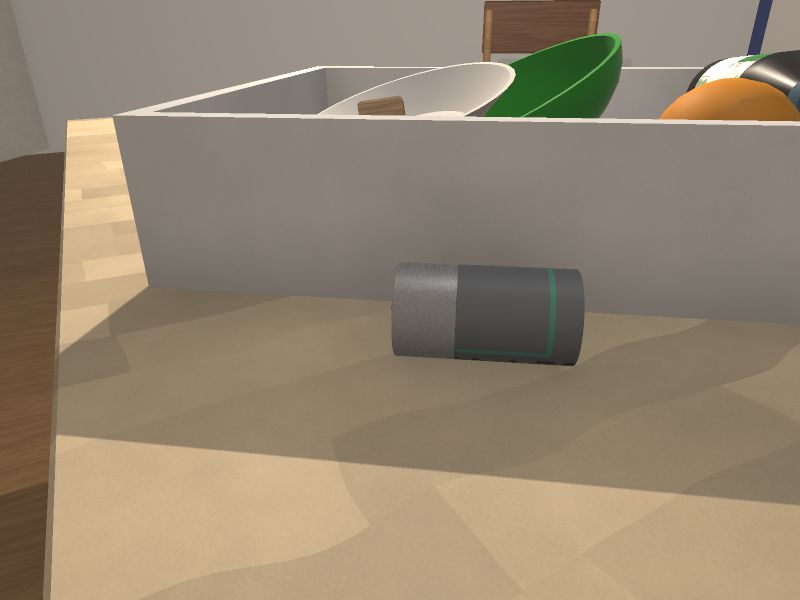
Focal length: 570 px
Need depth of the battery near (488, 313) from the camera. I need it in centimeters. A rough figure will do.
Approx. 18 centimetres.
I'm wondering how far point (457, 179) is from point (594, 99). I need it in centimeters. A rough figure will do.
Approx. 12 centimetres.
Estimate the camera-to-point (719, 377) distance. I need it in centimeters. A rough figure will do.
Approx. 19 centimetres.
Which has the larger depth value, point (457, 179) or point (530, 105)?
Point (530, 105).
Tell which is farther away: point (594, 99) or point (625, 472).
Point (594, 99).
